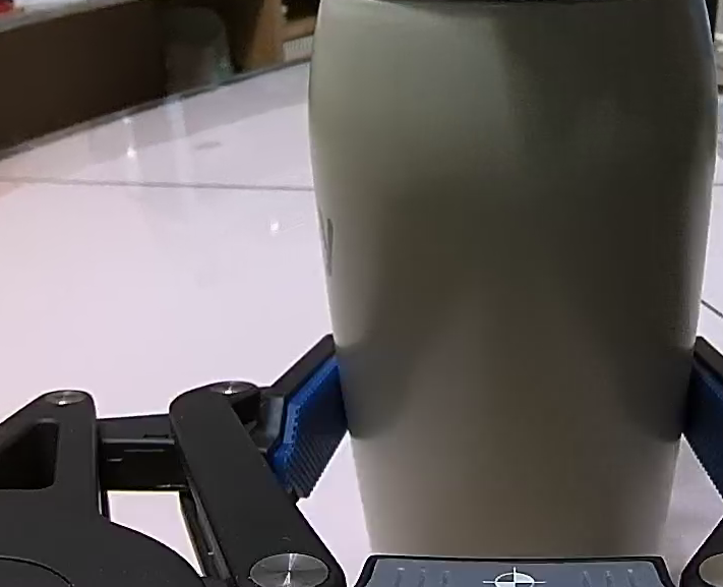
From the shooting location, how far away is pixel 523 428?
10.5 cm

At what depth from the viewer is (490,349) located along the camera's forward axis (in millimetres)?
100

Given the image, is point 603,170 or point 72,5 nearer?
point 603,170

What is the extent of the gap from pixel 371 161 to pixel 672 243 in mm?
41

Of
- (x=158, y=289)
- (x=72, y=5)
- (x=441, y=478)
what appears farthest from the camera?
(x=72, y=5)

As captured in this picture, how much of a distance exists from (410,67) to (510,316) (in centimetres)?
3.4

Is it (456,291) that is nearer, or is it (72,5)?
(456,291)

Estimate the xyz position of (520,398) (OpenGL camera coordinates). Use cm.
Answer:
(2.1, -1.5, -10.3)

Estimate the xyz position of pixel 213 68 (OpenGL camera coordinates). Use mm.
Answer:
(-250, 354, -1192)

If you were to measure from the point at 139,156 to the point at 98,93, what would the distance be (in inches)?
32.76

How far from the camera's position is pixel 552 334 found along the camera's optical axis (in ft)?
0.320

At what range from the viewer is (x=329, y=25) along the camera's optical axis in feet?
0.309

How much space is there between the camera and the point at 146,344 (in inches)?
11.97

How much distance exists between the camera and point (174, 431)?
0.098m

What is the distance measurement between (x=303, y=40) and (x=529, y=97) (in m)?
1.172

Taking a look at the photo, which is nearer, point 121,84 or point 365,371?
point 365,371

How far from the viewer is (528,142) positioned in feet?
0.283

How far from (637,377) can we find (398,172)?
1.78 inches

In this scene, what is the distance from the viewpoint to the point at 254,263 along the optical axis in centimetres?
35.7

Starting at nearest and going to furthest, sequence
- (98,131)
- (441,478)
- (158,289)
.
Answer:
(441,478), (158,289), (98,131)

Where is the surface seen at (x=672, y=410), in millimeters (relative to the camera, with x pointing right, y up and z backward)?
(48, -20, -113)

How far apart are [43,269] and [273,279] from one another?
127 millimetres

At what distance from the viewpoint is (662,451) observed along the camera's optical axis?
0.377 ft
